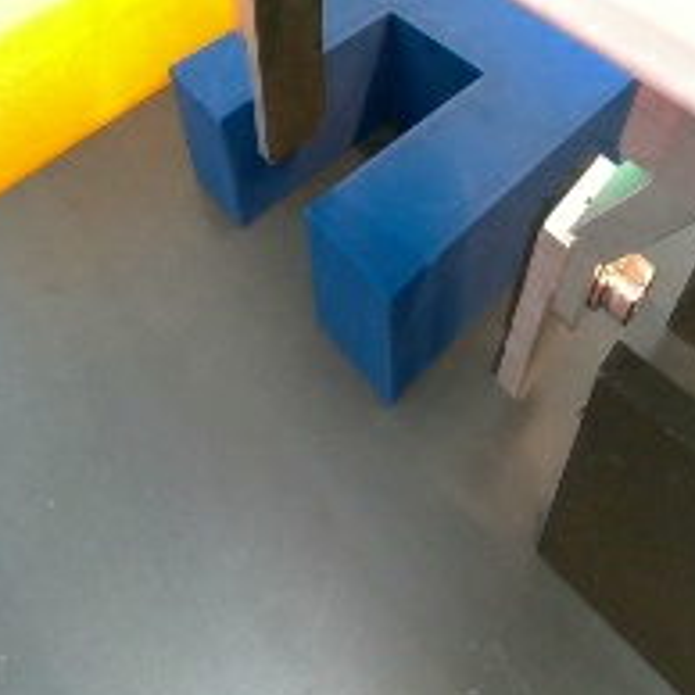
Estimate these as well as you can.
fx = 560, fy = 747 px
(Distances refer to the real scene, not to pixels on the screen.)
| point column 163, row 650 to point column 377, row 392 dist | 0.07 m |
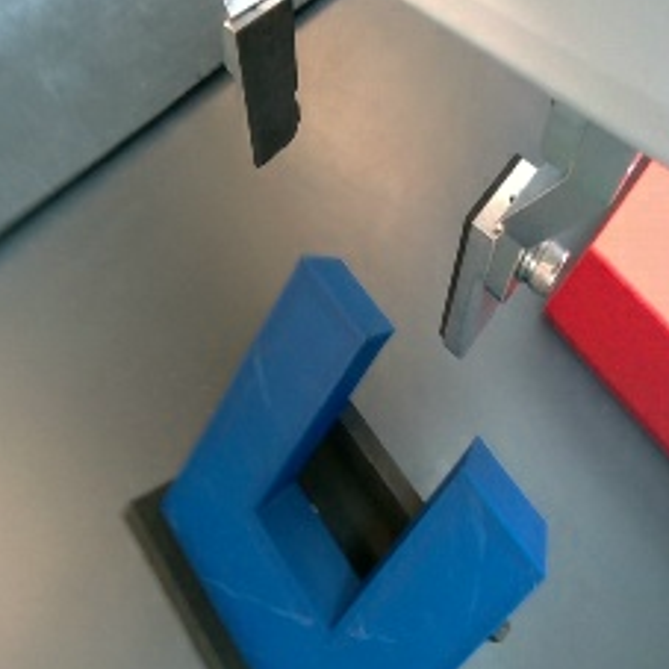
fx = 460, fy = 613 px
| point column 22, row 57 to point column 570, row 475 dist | 0.32 m |
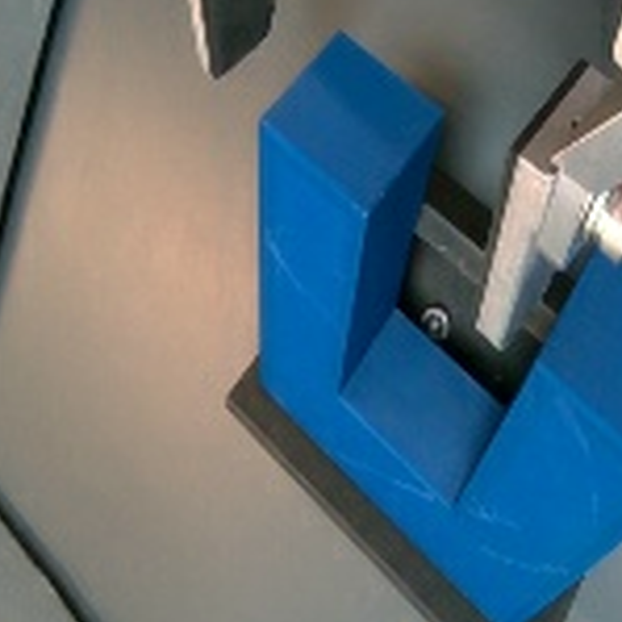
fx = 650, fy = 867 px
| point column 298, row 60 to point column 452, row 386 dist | 0.11 m |
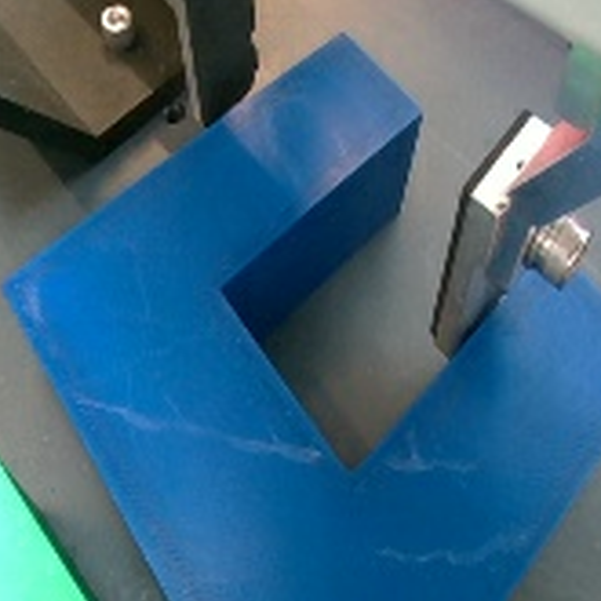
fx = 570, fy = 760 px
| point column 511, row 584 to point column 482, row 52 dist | 0.15 m |
